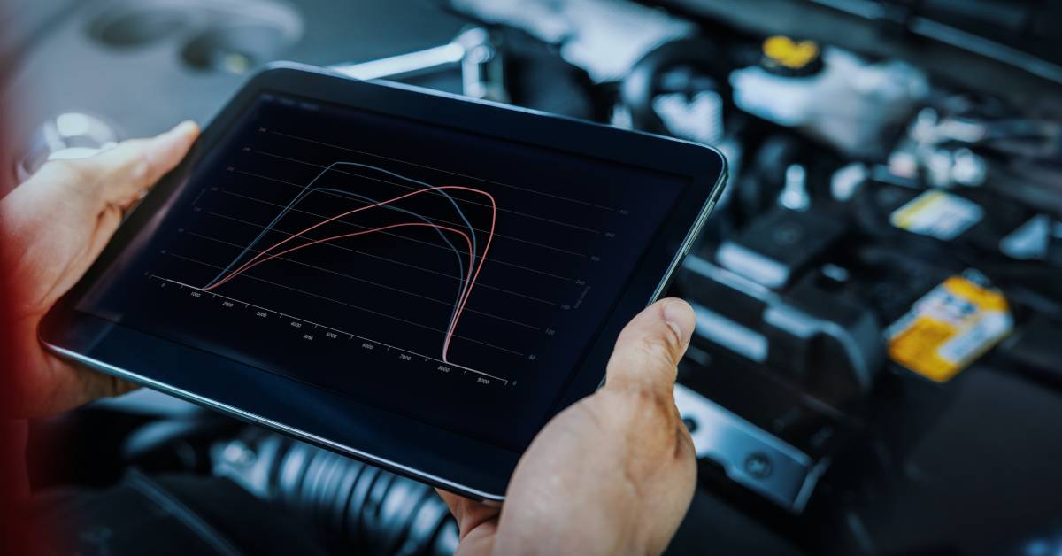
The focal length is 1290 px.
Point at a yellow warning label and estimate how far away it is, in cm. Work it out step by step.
Location: (950, 328)
Edge pixels: (892, 359), (1004, 297)
Size in pixels = sqrt((1004 - 892)^2 + (359 - 297)^2) = 128 px
True size: about 7.1 cm
Distance = focal length * true size / size in pixels = 1290 * 7.1 / 128 = 71.6 cm
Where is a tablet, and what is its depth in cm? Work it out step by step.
Location: (391, 271)
Edge pixels: (46, 319), (694, 234)
Size in pixels = sqrt((694 - 46)^2 + (319 - 234)^2) = 654 px
True size: about 29.8 cm
Distance = focal length * true size / size in pixels = 1290 * 29.8 / 654 = 58.8 cm
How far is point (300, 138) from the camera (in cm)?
64.6
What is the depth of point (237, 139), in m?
0.660
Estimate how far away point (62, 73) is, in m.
0.908
